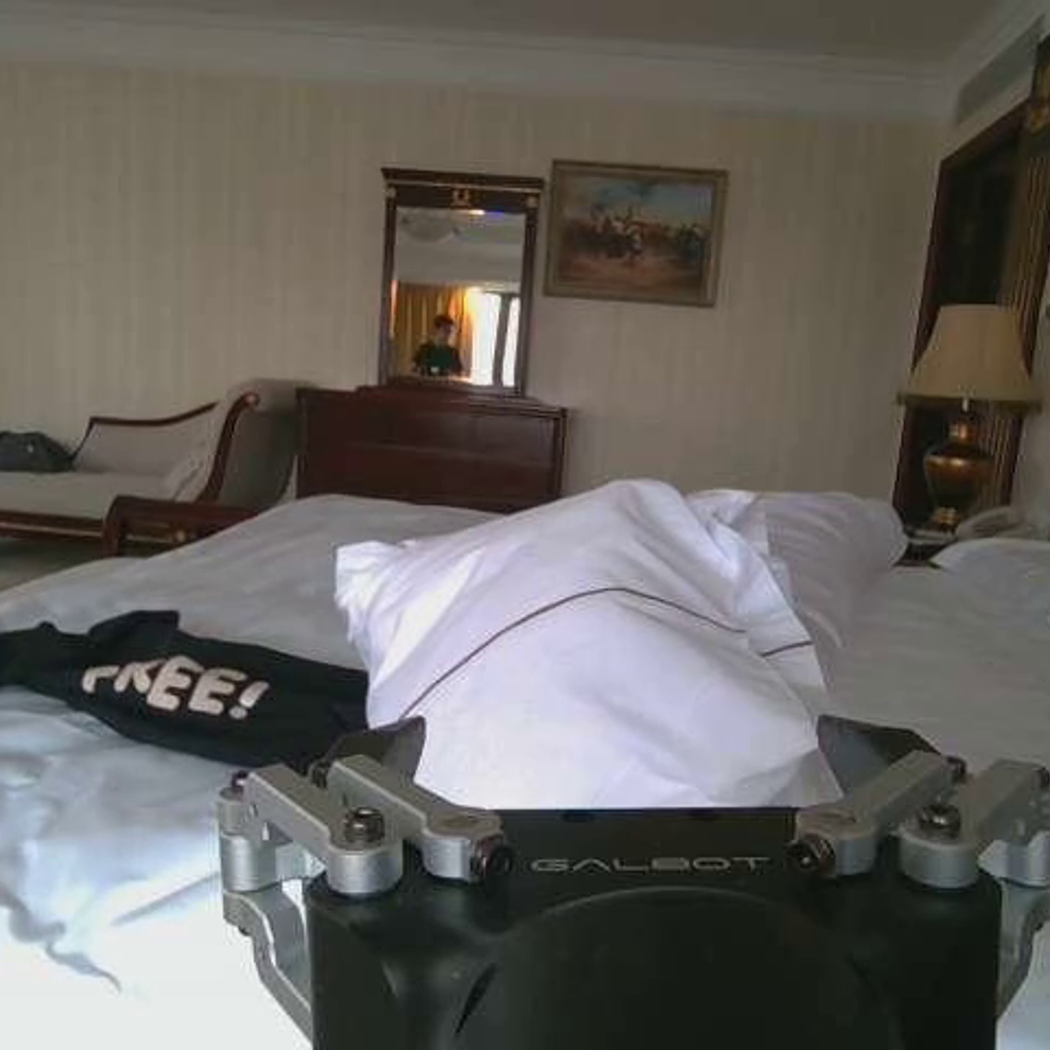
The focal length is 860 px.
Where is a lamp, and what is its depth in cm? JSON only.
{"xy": [974, 362], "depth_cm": 258.1}
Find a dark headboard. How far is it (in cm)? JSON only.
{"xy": [414, 442], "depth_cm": 362.3}
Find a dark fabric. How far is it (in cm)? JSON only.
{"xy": [20, 453], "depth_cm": 384.2}
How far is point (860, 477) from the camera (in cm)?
397.8
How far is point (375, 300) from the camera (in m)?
3.978
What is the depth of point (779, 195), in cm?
381.5
